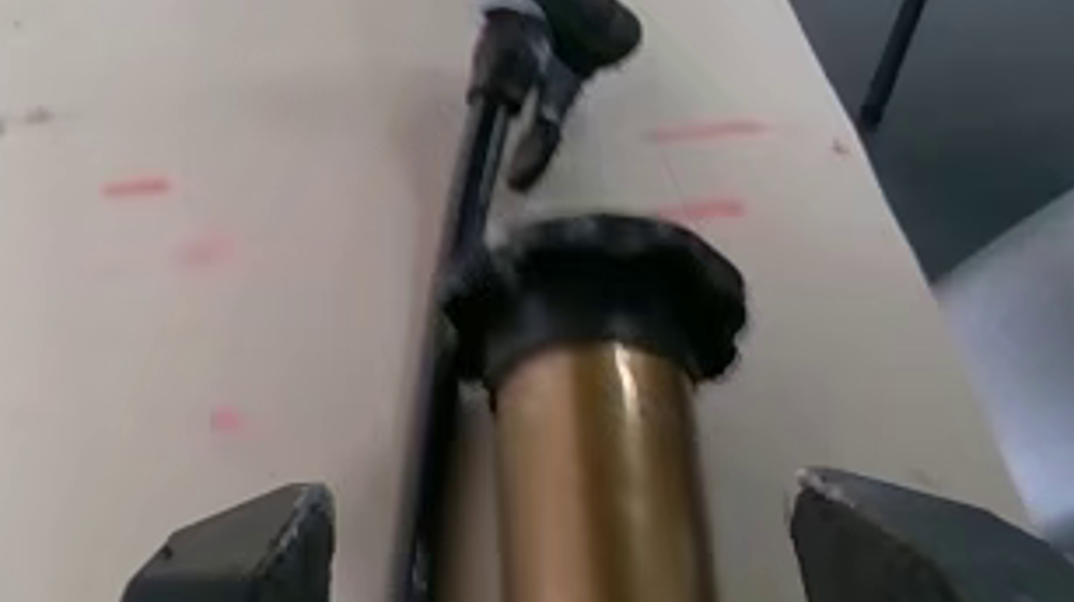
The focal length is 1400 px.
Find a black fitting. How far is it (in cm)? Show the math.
Location: (638, 281)
Opposite edges: (442, 304), (743, 294)
Size in pixels = √((743 - 442)² + (304 - 294)²) = 301 px
Actual size ≈ 4.6 cm
Depth = focal length × actual size / size in pixels = 1400 × 4.6 / 301 = 21.4 cm
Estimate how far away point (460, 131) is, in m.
0.262
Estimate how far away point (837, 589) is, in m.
0.098
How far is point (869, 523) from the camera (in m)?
0.090
